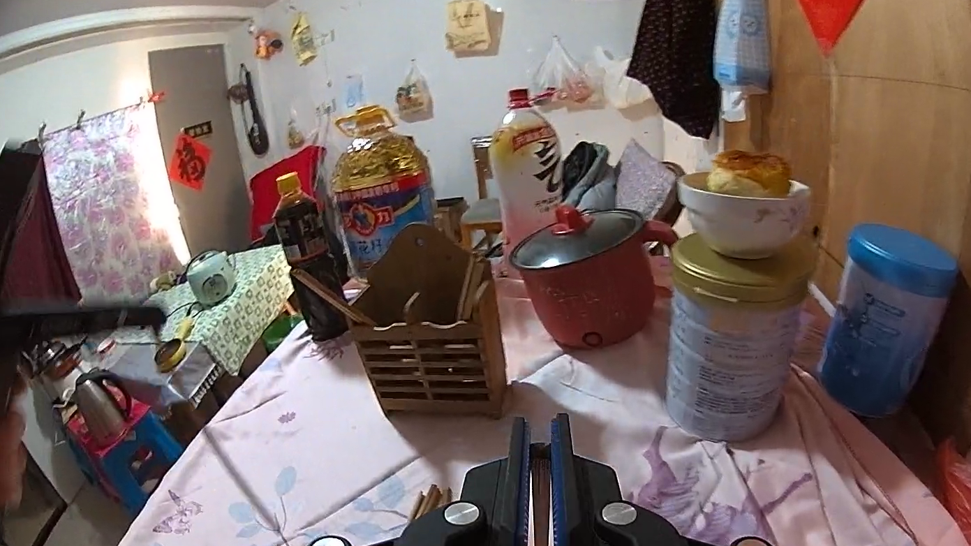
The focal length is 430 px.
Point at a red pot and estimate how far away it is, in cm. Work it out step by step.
Pixel: (588, 286)
Opposite edges: (534, 308), (645, 253)
Span in pixels = sqrt((645 - 534)**2 + (308 - 253)**2) = 124 px
Physical span ~ 14.7 cm
Distance from the camera = focal length * physical span / span in pixels = 430 * 14.7 / 124 = 51.0 cm
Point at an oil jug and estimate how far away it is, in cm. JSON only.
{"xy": [381, 201], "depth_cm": 60.1}
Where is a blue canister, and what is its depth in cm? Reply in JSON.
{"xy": [884, 319], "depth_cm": 31.1}
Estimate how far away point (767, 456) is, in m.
0.347
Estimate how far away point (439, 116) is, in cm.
240.4
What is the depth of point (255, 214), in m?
2.455
